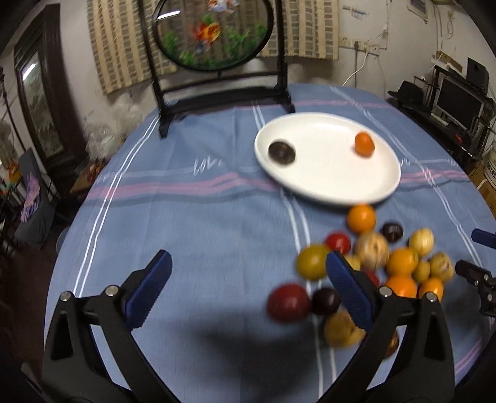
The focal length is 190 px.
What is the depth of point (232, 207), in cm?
25.6
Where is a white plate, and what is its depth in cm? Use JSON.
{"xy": [328, 171], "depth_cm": 28.6}
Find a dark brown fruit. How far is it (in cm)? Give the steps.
Location: (281, 151)
Endpoints: (269, 146), (295, 159)
Size in pixels = sqrt((295 - 269)**2 + (159 - 146)**2) = 29 px
True size ~ 4.6 cm
Distance = focal length * true size / size in pixels = 190 * 4.6 / 29 = 30.1 cm
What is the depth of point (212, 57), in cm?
38.2
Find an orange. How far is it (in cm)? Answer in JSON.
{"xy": [360, 219], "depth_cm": 19.2}
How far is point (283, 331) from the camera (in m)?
0.146
